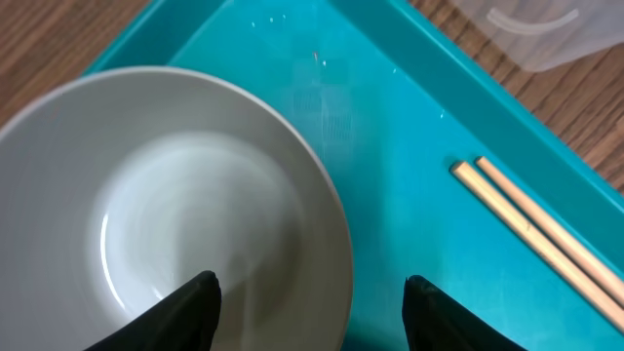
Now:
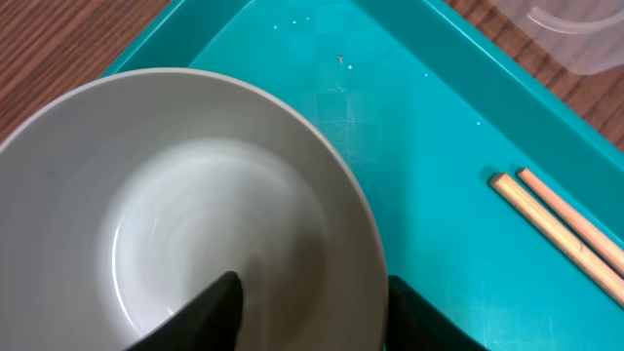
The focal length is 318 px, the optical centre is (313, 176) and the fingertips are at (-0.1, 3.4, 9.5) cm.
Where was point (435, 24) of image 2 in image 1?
[402, 25]
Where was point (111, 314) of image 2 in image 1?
[101, 298]
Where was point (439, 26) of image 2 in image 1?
[406, 27]
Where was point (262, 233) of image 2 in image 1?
[245, 221]
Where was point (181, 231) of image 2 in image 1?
[168, 219]
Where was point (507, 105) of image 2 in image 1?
[466, 100]
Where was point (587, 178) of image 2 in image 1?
[534, 165]
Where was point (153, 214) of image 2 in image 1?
[140, 204]
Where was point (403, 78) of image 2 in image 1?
[374, 74]
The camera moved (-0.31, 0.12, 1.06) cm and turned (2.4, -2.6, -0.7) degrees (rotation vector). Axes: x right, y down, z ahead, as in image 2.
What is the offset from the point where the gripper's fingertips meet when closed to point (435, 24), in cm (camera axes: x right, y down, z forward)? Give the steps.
Same point in image 1: (402, 25)
Lens distortion: small
Without the rotation = (402, 25) rotated by (-2.4, 2.6, 0.7) degrees = (418, 40)
Shift in x = 418 - 435 = -17 px
Pixels from centre = 418 - 313 = 105 px
Depth = (focal length * move right - pixels from centre * move ahead) / shift = (318 * (-0.31) - 105 * 1.06) / (-17) = (-98.58 - 111.3) / (-17) = -209.88 / (-17) = 12.3 cm
Right of the camera = (x - centre x) * depth / focal length = (435 - 313) * 12.3 / 318 = 4.7 cm
Down from the camera = (y - centre y) * depth / focal length = (24 - 176) * 12.3 / 318 = -5.9 cm
Offset = (right, down, depth) - fingertips = (4.7, -5.9, 12.3) - (-0.1, 3.4, 9.5) = (4.8, -9.3, 2.8) cm
Between the fingers? no
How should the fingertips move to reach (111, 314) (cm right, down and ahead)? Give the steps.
Same point in image 1: (101, 298)
Lens distortion: small
Without the rotation = (101, 298) rotated by (-2.4, 2.6, 0.7) degrees = (116, 307)
Shift in y = 307 - 314 = -7 px, too small to triangulate
Depth: about 11.6 cm
Right of the camera = (x - centre x) * depth / focal length = (111 - 313) * 11.6 / 318 = -7.4 cm
Down from the camera = (y - centre y) * depth / focal length = (314 - 176) * 11.6 / 318 = 5.0 cm
Offset = (right, down, depth) - fingertips = (-7.4, 5.0, 11.6) - (-0.1, 3.4, 9.5) = (-7.3, 1.6, 2.1) cm
Between the fingers? no
